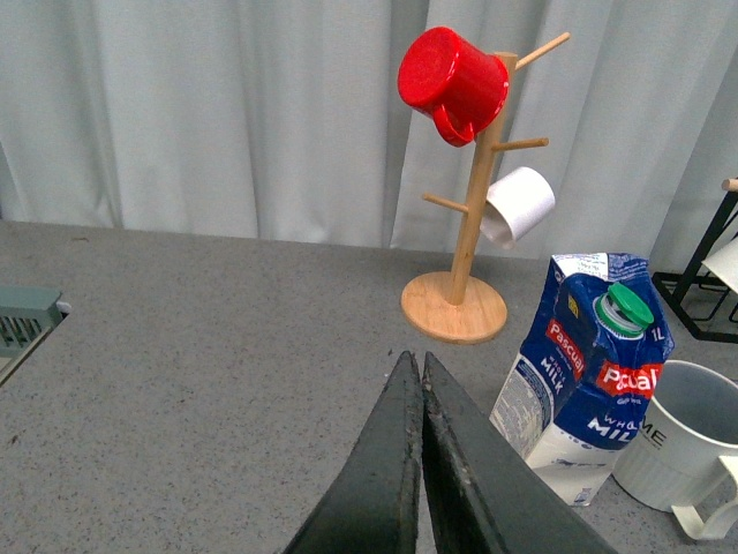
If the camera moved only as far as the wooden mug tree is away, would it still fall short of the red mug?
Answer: no
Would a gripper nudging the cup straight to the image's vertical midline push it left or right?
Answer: left
